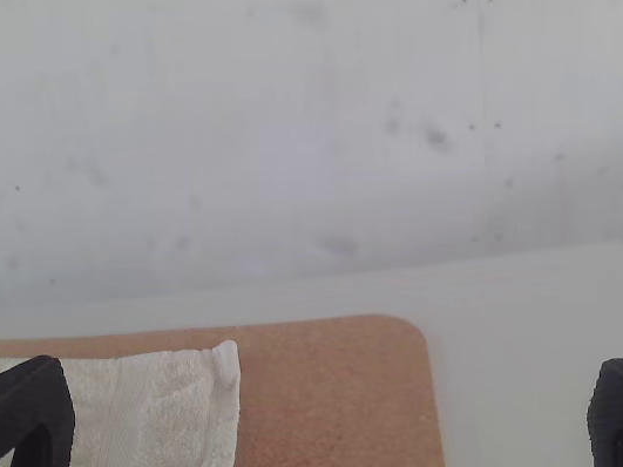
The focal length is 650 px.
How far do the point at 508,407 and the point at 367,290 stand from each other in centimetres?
14.9

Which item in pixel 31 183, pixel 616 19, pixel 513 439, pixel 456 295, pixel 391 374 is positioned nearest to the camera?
pixel 513 439

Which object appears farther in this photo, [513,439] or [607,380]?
[513,439]

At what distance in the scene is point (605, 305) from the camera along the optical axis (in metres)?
0.39

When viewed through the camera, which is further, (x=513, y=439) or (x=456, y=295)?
(x=456, y=295)

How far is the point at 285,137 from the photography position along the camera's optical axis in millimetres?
578

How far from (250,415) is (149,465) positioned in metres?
0.07

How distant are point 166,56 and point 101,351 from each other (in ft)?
0.84

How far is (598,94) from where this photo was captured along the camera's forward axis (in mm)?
552

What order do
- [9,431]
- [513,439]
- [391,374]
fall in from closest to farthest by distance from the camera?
[9,431], [513,439], [391,374]

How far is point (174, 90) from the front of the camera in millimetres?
551

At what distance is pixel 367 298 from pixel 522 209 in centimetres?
25.3

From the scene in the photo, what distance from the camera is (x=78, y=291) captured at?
0.67 metres

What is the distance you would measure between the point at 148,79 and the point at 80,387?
283 mm

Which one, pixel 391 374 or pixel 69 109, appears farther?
pixel 69 109

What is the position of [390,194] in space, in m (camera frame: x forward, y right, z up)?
(0.610, 0.074, 0.037)

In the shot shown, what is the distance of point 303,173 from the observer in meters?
0.60

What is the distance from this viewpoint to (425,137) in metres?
0.58

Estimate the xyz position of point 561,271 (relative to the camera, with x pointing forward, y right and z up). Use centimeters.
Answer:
(43.1, 17.7, -2.7)

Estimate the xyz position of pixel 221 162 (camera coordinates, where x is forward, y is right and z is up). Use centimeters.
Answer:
(59.0, -8.3, 6.5)

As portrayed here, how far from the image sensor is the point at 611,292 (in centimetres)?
40.1

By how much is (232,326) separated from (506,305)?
0.608ft

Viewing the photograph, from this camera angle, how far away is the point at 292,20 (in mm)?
518
